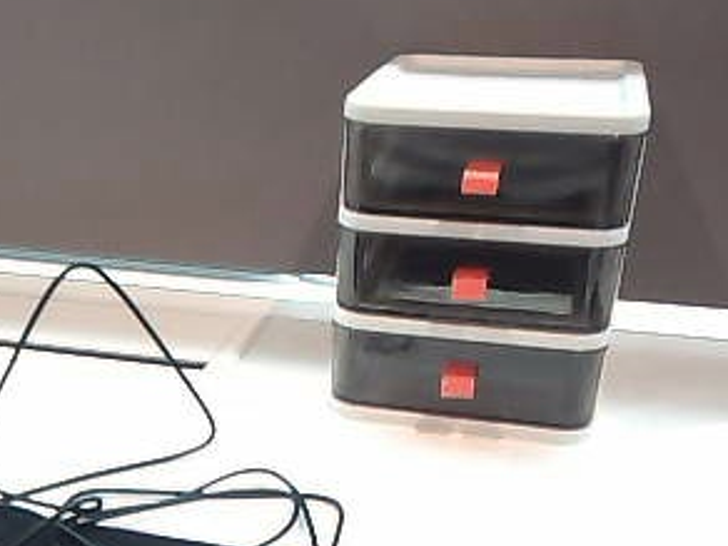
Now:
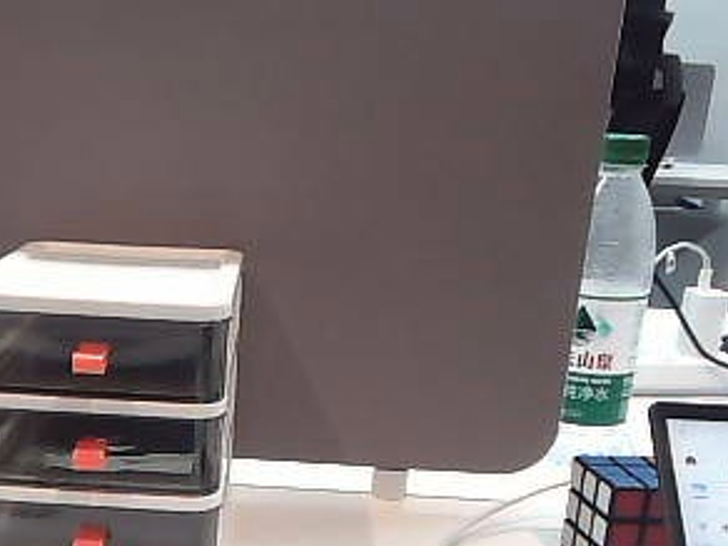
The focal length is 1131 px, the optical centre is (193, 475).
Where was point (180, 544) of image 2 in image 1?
[558, 386]
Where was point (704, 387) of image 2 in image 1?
out of view
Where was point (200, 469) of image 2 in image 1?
[588, 306]
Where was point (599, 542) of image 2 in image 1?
out of view
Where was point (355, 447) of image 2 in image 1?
out of view
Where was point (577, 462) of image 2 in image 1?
out of view
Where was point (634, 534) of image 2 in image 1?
out of view
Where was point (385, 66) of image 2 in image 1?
out of view
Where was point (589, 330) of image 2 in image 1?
out of view
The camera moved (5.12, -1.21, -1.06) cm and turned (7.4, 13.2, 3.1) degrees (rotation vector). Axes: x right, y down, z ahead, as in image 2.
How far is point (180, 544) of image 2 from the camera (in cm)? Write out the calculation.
In image 1: (558, 386)
Lens distortion: small
Corrected for the turn = (558, 386) rotated by (-7.4, -13.2, -3.1) degrees = (284, 522)
Parallax in x = 284 − 180 = 104 px
Pixels from centre = 284 − 193 = 91 px
Depth = (focal length × move right − pixels from centre × move ahead) / parallax = (1131 × 5.12 − 91 × (-1.06)) / 104 = (5790.72 − (-96.46)) / 104 = 5887.18 / 104 = 56.6 cm
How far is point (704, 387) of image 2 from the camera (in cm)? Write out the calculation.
In image 1: out of view, so can't triangulate
Estimated depth ≈ 97.6 cm
